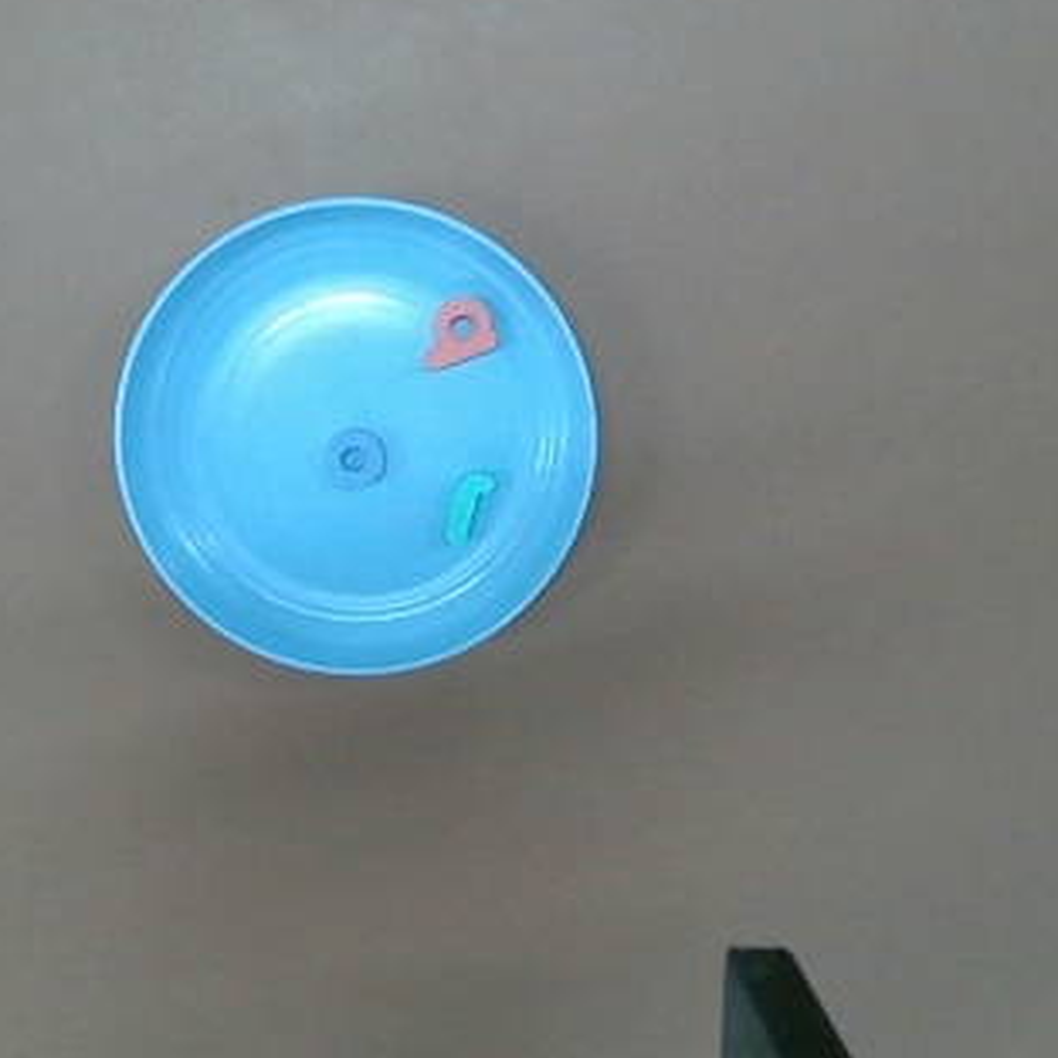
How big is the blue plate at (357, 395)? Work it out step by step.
Actual size: about 19.6 cm
Opposite edges: (116, 435), (595, 435)
Apparent size = 595 - 116 = 479 px
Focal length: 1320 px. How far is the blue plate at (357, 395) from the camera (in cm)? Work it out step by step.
Distance = focal length * actual size / apparent size = 1320 * 19.6 / 479 = 54.0 cm
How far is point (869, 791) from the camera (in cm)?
59.4
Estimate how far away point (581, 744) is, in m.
0.587
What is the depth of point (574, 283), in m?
0.554
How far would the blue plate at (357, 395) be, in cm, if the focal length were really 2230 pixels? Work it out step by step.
Distance = focal length * actual size / apparent size = 2230 * 19.6 / 479 = 91.2 cm
